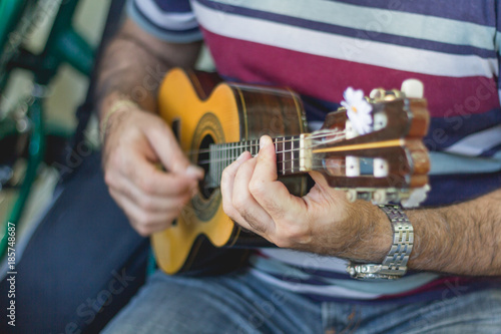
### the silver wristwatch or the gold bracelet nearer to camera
The silver wristwatch

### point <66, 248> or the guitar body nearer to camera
The guitar body

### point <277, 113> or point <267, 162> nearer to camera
Point <267, 162>

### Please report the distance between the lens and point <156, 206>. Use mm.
749 millimeters

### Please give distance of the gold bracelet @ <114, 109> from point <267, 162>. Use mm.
369 millimeters

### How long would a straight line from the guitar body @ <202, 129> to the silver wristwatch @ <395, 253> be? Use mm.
258 millimeters

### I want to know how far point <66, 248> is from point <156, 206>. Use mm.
184 millimeters

